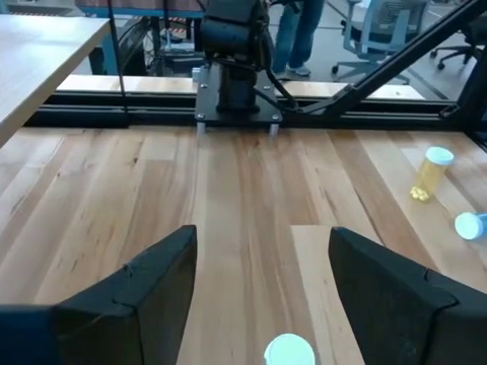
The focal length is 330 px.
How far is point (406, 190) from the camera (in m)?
0.396
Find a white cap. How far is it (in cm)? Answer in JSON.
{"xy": [283, 346], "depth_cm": 18.3}
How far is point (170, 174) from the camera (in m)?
0.394
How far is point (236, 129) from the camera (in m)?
0.487
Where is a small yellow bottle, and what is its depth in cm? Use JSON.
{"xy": [438, 157], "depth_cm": 34.5}
